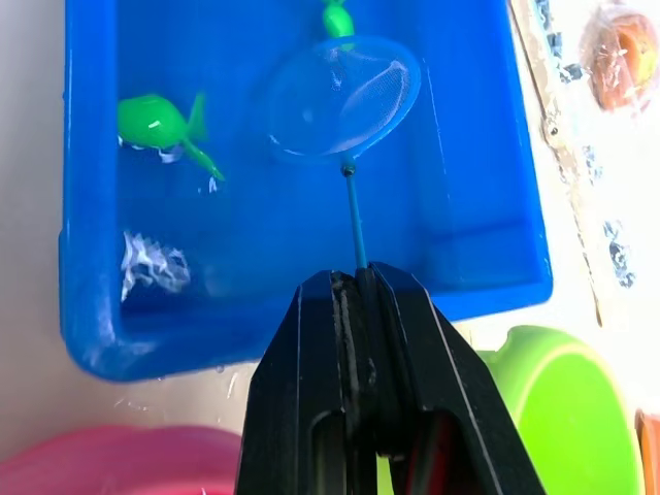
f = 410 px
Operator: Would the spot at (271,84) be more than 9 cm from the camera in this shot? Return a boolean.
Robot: true
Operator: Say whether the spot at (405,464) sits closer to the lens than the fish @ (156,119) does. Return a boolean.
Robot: true
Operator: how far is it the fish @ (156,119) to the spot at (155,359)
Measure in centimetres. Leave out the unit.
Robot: 9.1
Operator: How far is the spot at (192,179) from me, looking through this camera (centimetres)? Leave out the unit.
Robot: 16.3
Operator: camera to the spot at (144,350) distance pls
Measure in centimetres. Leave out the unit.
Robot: 9.3
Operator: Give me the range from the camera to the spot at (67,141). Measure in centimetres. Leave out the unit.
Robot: 9.3
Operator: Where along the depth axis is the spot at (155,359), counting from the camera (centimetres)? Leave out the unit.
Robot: 9.5
